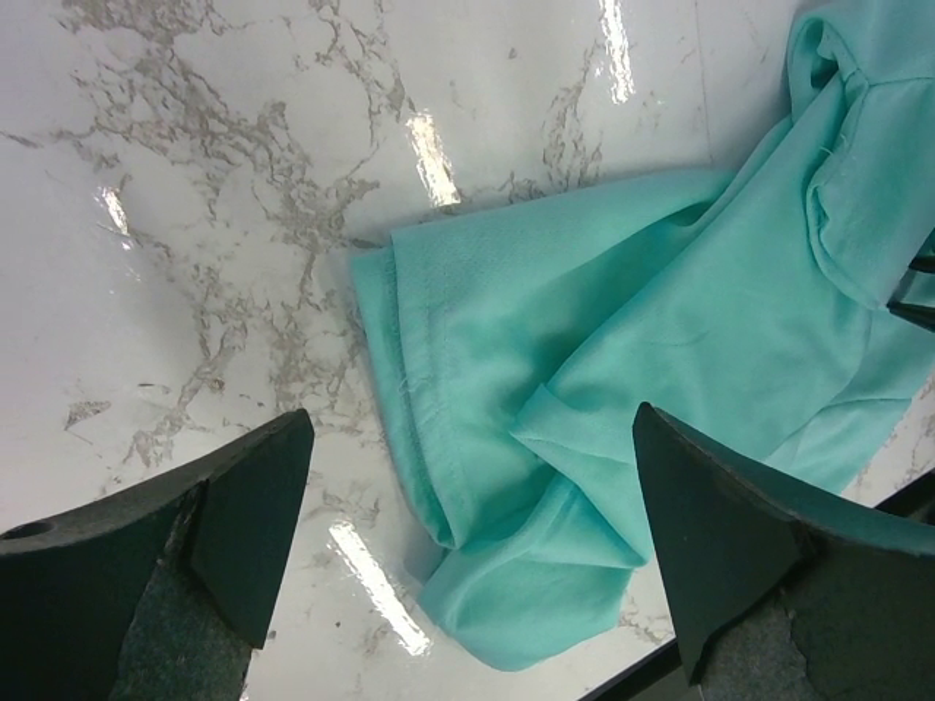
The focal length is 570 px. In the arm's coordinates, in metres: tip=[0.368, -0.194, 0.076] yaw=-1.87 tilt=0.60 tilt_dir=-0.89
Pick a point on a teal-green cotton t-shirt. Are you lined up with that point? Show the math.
Teal-green cotton t-shirt: pixel (719, 298)
Spot straight below the gripper: (415, 351)
Error right in the picture ≈ 0.120 m
Error up in the picture ≈ 0.009 m
Picture right, in the arm's axes = (cos(yaw), sin(yaw)) = (cos(-1.87), sin(-1.87)) = (-0.295, -0.956)
Picture up, in the arm's axes = (-sin(yaw), cos(yaw)) = (0.956, -0.295)
Move = error right × picture right + error up × picture up = 0.120 × (-0.295, -0.956) + 0.009 × (0.956, -0.295) = (-0.027, -0.117) m
New position = tip + move = (0.368, -0.194) + (-0.027, -0.117) = (0.341, -0.311) m
Distance to move = √((-0.027)² + (-0.117)²) = 0.120 m
Lined up (within 0.02 m)? 0.120 ≥ 0.02, so no
